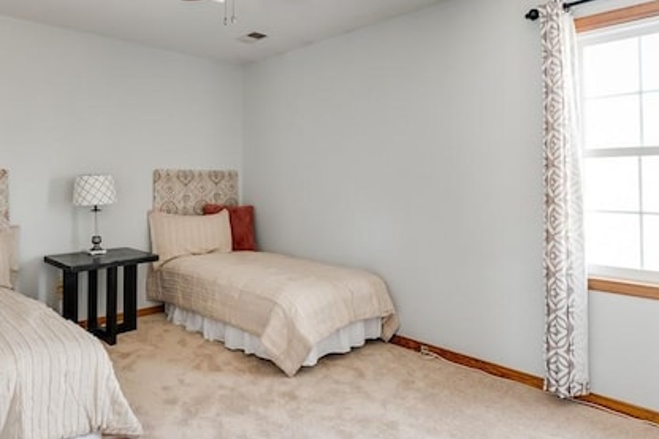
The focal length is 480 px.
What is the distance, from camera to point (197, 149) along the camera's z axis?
15.6 ft

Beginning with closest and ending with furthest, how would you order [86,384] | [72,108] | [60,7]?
[86,384]
[60,7]
[72,108]

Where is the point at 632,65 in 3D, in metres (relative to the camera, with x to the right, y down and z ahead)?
(1.70, -0.88, 2.77)

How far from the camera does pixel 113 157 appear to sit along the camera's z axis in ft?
13.5

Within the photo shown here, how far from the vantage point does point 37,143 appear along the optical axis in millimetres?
3648

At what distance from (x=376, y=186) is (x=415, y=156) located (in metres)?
0.45

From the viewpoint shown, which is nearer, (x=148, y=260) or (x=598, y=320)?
(x=598, y=320)

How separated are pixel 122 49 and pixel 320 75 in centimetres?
184

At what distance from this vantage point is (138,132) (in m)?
4.28

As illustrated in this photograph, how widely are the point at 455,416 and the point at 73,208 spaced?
327 centimetres

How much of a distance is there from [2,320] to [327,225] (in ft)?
8.63

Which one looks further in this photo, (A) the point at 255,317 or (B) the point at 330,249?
(B) the point at 330,249

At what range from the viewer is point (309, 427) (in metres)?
2.54

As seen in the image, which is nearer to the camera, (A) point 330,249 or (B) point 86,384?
(B) point 86,384

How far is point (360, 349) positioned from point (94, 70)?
323 cm

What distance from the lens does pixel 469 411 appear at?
9.14ft

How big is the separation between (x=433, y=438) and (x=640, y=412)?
45.4 inches

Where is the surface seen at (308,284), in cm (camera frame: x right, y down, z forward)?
(-17, 45, 345)

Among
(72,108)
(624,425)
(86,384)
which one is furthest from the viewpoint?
(72,108)

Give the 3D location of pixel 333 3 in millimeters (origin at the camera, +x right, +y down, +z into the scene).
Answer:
(23, -1569, 3329)

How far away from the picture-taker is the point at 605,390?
2869 mm

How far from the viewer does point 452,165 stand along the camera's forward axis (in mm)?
3421

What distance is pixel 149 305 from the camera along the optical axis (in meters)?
4.40
